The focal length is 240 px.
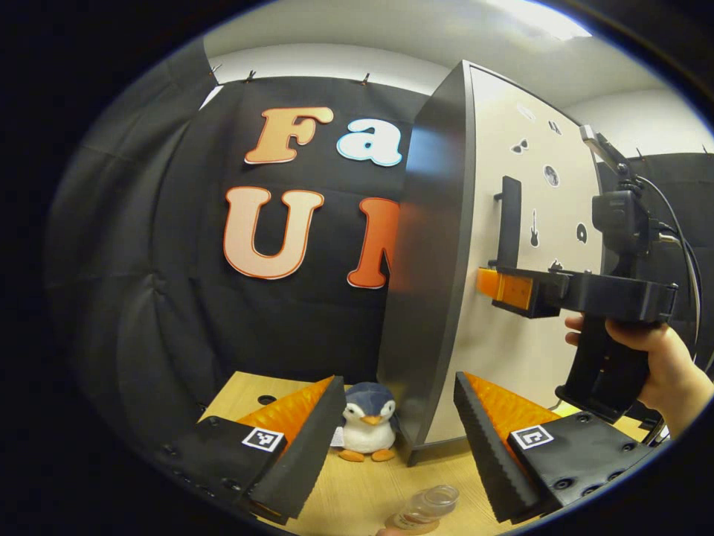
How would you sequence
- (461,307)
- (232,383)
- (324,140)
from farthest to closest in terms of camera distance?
(324,140), (232,383), (461,307)

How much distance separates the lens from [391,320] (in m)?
0.529

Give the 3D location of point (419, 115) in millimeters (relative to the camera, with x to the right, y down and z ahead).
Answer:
(158, -505, 537)

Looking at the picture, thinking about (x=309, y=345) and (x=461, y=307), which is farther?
(x=309, y=345)

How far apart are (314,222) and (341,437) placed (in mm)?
633

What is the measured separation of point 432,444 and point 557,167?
61.6 cm

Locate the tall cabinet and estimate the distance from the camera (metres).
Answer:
(435, 246), 0.344 metres

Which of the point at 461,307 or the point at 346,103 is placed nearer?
the point at 461,307

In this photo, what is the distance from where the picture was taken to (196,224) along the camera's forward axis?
675 mm

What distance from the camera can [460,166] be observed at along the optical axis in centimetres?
28.4

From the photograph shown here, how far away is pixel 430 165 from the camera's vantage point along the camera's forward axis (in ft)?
1.349

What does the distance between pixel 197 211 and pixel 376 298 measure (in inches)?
27.87

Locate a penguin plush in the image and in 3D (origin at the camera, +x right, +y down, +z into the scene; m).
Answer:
[367,432], at (0.004, 0.347, 0.347)

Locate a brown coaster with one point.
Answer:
(400,525)

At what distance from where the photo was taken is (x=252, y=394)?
54.6cm

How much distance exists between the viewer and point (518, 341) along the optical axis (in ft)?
0.931

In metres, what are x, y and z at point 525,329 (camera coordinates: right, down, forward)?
(0.253, 0.108, 0.285)

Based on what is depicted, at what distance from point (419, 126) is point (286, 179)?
0.444m

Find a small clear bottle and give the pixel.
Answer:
(431, 504)

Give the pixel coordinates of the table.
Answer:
(367, 492)

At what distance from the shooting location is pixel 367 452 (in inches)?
13.60

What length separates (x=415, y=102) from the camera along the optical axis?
757mm
